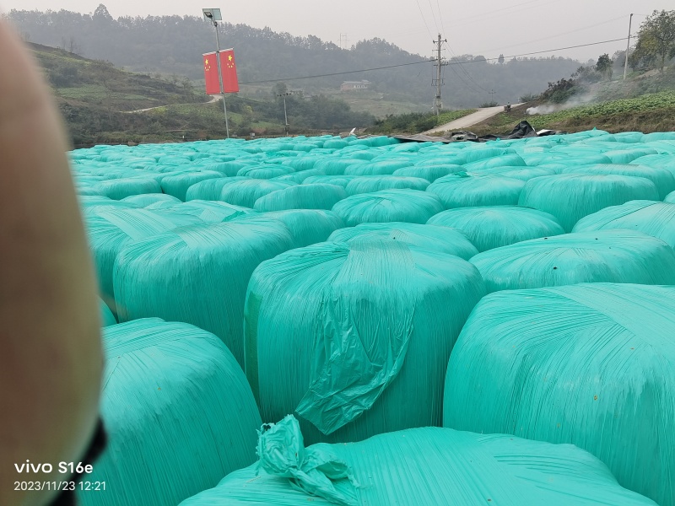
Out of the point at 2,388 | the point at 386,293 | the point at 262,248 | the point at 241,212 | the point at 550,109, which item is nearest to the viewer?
the point at 2,388

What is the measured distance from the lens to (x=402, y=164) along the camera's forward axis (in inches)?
219

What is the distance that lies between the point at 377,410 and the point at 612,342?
2.31ft

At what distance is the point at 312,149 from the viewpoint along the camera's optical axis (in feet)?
37.7

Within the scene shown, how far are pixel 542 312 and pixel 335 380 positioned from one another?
0.63m

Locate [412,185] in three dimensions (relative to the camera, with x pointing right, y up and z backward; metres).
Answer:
(0.64, 0.58, -4.05)

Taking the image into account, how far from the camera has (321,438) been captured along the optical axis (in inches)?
62.2

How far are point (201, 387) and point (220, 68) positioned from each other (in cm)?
2080

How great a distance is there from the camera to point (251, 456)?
4.55 ft

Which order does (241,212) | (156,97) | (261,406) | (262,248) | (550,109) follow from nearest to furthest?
1. (261,406)
2. (262,248)
3. (241,212)
4. (550,109)
5. (156,97)

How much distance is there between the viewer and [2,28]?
20 cm

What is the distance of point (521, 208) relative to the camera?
112 inches

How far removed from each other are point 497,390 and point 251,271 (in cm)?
113

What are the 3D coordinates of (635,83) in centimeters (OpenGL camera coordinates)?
(1877, 1070, -2977)

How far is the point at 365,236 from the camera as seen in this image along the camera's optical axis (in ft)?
6.73

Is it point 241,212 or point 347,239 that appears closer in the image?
point 347,239

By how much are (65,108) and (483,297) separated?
34813mm

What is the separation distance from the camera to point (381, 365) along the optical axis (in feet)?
4.76

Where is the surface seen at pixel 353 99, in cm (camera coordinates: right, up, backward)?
(245, 2281, -7044)

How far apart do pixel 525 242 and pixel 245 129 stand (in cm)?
3443

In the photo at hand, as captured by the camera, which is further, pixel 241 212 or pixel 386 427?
pixel 241 212

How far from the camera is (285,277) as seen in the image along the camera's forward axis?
1633 millimetres

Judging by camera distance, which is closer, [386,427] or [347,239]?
[386,427]
